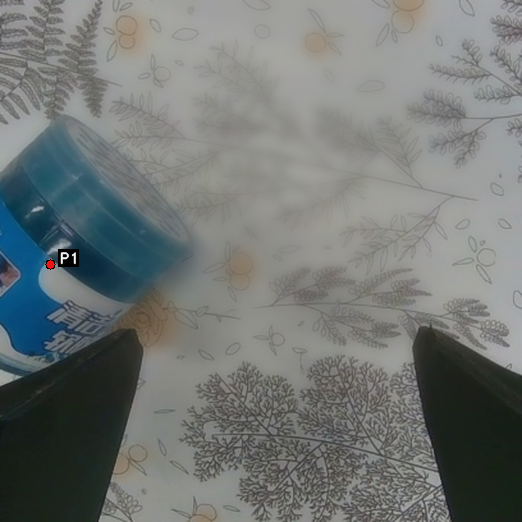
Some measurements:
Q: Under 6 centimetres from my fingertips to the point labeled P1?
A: No.
